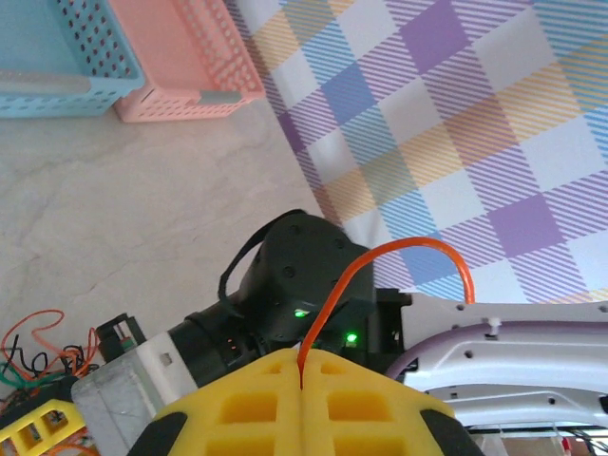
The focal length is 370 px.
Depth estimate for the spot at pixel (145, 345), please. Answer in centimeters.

15.1 cm.

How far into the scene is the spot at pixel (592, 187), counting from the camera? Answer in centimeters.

55.7 cm.

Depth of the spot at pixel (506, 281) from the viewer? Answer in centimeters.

65.5 cm.

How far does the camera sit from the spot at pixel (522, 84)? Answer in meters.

0.568 m.

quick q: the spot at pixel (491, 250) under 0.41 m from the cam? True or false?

False.

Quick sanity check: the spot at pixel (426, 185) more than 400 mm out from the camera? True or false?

True.

